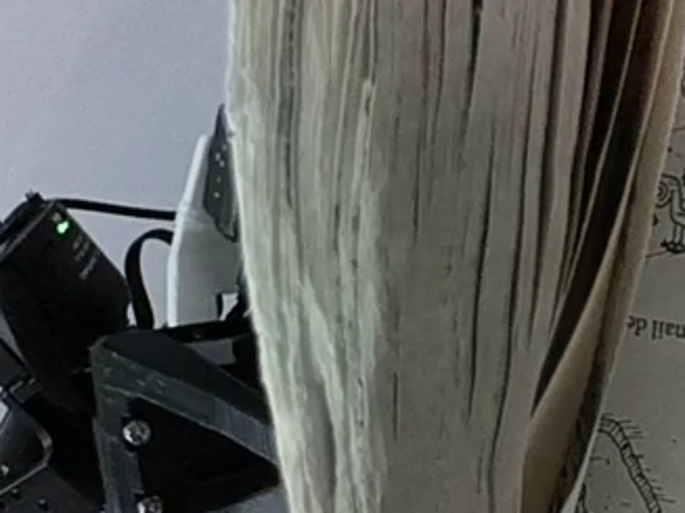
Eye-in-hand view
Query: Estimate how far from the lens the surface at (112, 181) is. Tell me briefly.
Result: Relative to the camera, the surface at (112, 181) sits at a depth of 0.500 m.
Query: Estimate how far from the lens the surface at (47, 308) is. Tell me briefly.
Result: Relative to the camera, the surface at (47, 308) sits at a depth of 0.255 m.
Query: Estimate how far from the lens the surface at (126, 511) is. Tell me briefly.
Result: Relative to the camera, the surface at (126, 511) sits at a depth of 0.175 m.
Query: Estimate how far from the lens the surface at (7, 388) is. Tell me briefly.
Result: Relative to the camera, the surface at (7, 388) sits at a depth of 0.282 m.
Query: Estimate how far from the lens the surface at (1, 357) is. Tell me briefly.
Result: Relative to the camera, the surface at (1, 357) sits at a depth of 0.277 m.
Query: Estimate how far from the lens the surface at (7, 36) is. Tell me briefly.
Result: Relative to the camera, the surface at (7, 36) sits at a depth of 0.460 m.
